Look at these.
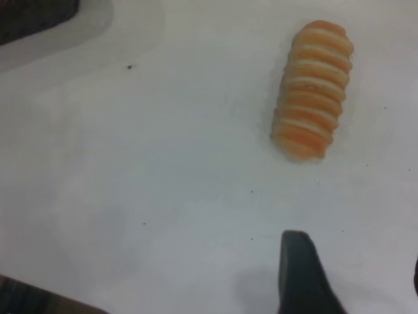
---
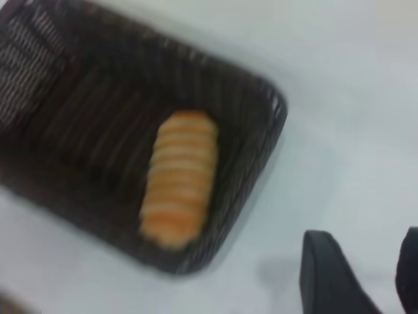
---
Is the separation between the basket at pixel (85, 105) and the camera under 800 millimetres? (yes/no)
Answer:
yes
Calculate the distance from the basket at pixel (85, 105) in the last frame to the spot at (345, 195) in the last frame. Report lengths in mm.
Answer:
305 millimetres
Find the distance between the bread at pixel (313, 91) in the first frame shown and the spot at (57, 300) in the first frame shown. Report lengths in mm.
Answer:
312 millimetres
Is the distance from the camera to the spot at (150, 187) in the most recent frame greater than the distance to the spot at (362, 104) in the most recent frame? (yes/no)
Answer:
no
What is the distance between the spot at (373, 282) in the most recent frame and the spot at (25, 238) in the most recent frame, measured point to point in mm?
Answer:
365 millimetres
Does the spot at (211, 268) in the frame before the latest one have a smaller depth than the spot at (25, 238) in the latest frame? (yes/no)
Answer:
yes
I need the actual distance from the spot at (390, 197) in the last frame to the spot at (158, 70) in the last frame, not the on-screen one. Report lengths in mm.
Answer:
271 millimetres
